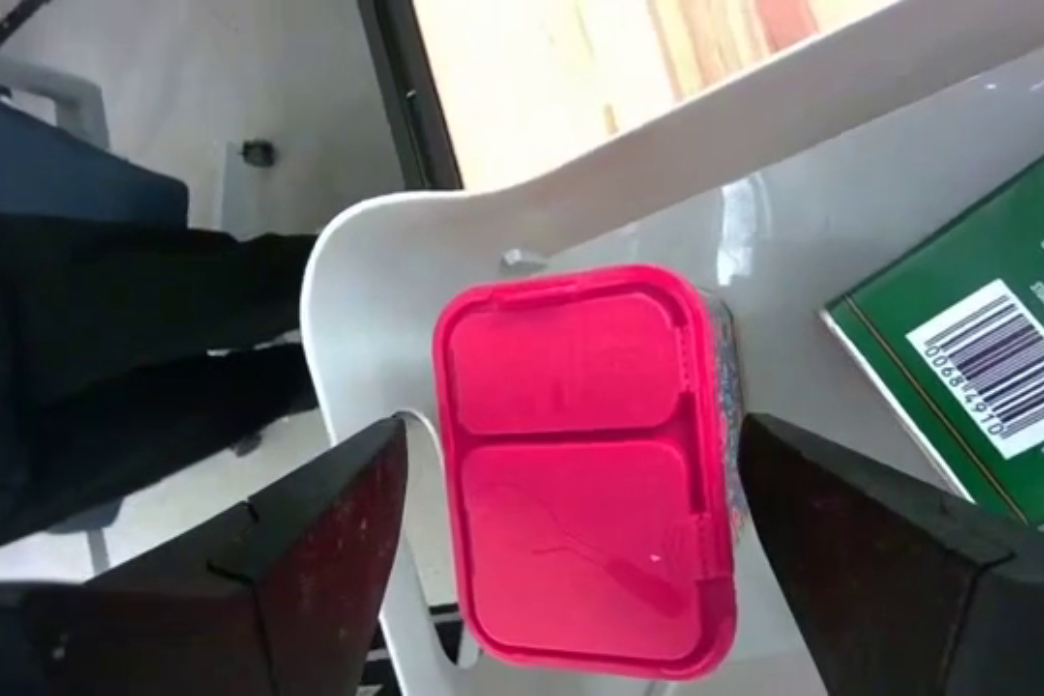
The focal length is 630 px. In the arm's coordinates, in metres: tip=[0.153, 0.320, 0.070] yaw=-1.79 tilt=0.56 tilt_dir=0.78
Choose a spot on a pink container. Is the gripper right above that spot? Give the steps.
Pink container: pixel (580, 464)
Where the gripper would land: (586, 455)
Error right in the image ≈ 0.002 m
Error up in the image ≈ 0.000 m
Image right, in the arm's axes = (cos(yaw), sin(yaw)) = (cos(-1.79), sin(-1.79)) = (-0.217, -0.976)
Image up, in the arm's axes = (-sin(yaw), cos(yaw)) = (0.976, -0.217)
Move = error right · image right + error up · image up = 0.002 · (-0.217, -0.976) + 0.000 · (0.976, -0.217) = (0.000, -0.002) m
Goal = tip + move = (0.153, 0.320) + (0.000, -0.002) = (0.153, 0.318) m
Distance to move = √(0.000² + (-0.002)²) = 0.002 m
Lined up (within 0.02 m)? 0.002 < 0.02, so yes
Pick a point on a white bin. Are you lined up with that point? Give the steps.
White bin: pixel (551, 176)
Where the gripper would land: (586, 455)
Error right in the image ≈ -0.018 m
Error up in the image ≈ 0.053 m
Image right, in the arm's axes = (cos(yaw), sin(yaw)) = (cos(-1.79), sin(-1.79)) = (-0.217, -0.976)
Image up, in the arm's axes = (-sin(yaw), cos(yaw)) = (0.976, -0.217)
Move = error right · image right + error up · image up = -0.018 · (-0.217, -0.976) + 0.053 · (0.976, -0.217) = (0.056, 0.006) m
Goal = tip + move = (0.153, 0.320) + (0.056, 0.006) = (0.209, 0.326) m
Distance to move = √(0.056² + 0.006²) = 0.056 m
Lined up (within 0.02 m)? 0.056 ≥ 0.02, so no
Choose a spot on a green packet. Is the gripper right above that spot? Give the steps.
Green packet: pixel (1015, 312)
Where the gripper would land: (586, 455)
Error right in the image ≈ 0.068 m
Error up in the image ≈ 0.025 m
Image right, in the arm's axes = (cos(yaw), sin(yaw)) = (cos(-1.79), sin(-1.79)) = (-0.217, -0.976)
Image up, in the arm's axes = (-sin(yaw), cos(yaw)) = (0.976, -0.217)
Move = error right · image right + error up · image up = 0.068 · (-0.217, -0.976) + 0.025 · (0.976, -0.217) = (0.010, -0.072) m
Goal = tip + move = (0.153, 0.320) + (0.010, -0.072) = (0.163, 0.248) m
Distance to move = √(0.010² + (-0.072)²) = 0.073 m
Lined up (within 0.02 m)? 0.073 ≥ 0.02, so no
